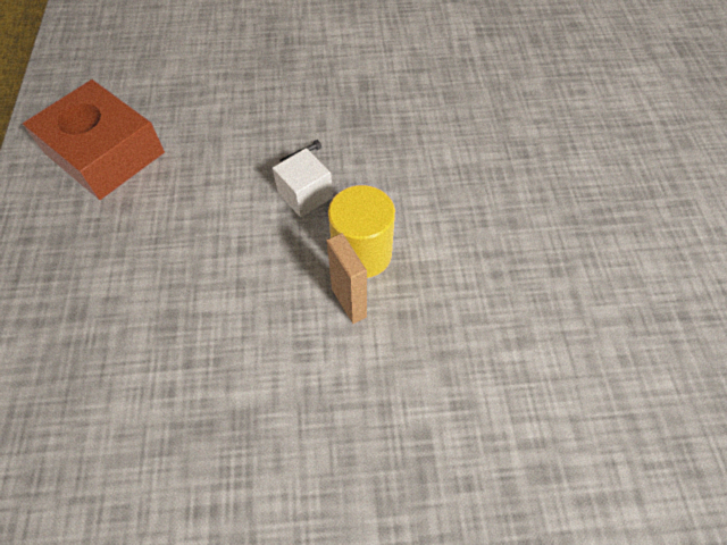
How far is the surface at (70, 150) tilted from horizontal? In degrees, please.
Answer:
0
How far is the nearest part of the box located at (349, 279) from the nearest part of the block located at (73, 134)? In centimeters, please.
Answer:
15.9
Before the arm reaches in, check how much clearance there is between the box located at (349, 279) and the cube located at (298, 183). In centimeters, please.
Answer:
5.5
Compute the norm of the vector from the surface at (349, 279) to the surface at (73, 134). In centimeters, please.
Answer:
21.2
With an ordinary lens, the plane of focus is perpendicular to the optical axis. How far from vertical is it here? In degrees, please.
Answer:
60
